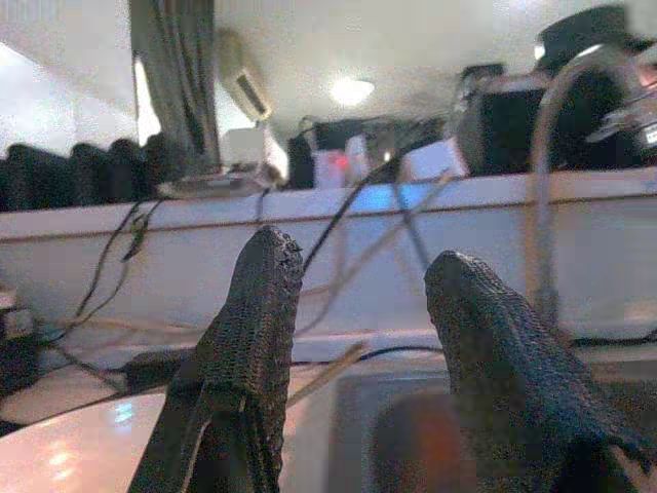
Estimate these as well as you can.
- how much further back is point (222, 197) compared to point (640, 117)
- Approximately 23.6 cm.
- depth from camera for point (474, 312)
- About 7.7 cm.
- Looking at this photo, is point (229, 211) or point (25, 41) farther from where the picture was taken?
- Point (25, 41).
- distance from camera to the curved tap at (543, 174)?
- The depth is 49.5 cm.
- Please tell me the depth of point (236, 273) as seen from the camera.
- Approximately 8.7 cm.
